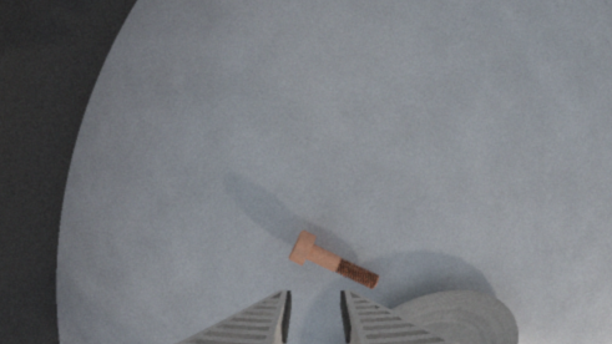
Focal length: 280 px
1. In the end effector frame, what up/down move lines me up with pixel (62,92), in cm?
up by 15.8 centimeters
2. What's the sideways correction so the jaws line up with the bolt, in cm?
right by 1.4 centimeters
3. How far across, left or right, is pixel (390,261) from the jaws, in cm?
right by 7.4 centimeters
4. For this image, determine the depth of the bolt. Report lengths in cm.
25.1 centimeters
5. Pixel (62,92) sideways from the fingers: how far, in cm?
left by 28.7 centimeters
